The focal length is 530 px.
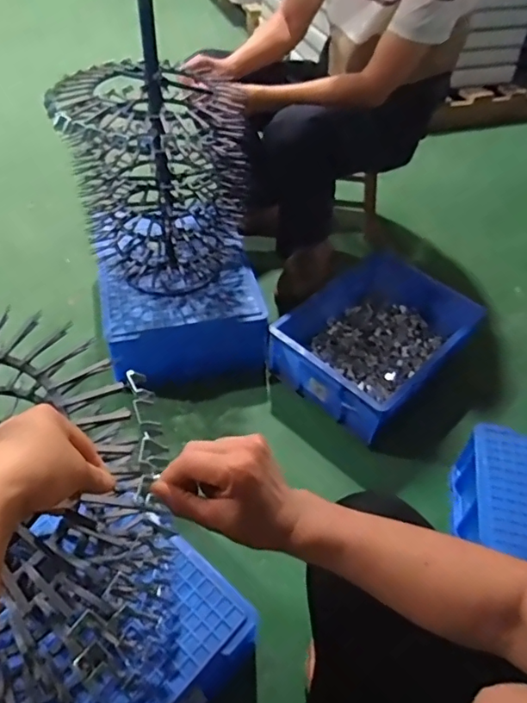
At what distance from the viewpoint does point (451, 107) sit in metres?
1.870

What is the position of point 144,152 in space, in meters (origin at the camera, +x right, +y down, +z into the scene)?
(-0.201, -0.336, 0.893)

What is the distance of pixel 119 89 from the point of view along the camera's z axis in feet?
3.494

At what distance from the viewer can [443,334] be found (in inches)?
47.87

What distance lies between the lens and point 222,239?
1115 millimetres

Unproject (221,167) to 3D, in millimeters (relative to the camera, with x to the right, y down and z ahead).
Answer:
(-79, -347, 999)

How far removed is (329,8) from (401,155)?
376 mm

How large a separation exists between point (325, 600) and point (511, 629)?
0.192 meters

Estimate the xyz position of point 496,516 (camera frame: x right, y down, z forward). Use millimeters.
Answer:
(359, 254, 816)

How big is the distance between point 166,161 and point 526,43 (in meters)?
1.544

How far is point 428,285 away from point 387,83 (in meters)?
0.431

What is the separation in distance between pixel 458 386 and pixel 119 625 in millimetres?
889

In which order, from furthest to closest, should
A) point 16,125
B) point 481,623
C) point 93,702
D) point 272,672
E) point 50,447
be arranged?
point 16,125, point 272,672, point 93,702, point 481,623, point 50,447

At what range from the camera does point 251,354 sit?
113.9 cm

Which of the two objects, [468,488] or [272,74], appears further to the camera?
[272,74]

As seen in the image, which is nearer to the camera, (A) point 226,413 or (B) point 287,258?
(A) point 226,413

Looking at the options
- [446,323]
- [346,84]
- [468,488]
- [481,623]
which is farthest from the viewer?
[446,323]

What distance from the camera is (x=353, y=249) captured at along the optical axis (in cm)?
156.5

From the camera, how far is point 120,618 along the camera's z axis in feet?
2.282

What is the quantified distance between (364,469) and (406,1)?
0.902 m

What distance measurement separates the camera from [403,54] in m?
1.032

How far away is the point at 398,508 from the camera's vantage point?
53.8cm

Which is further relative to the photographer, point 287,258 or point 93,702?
point 287,258
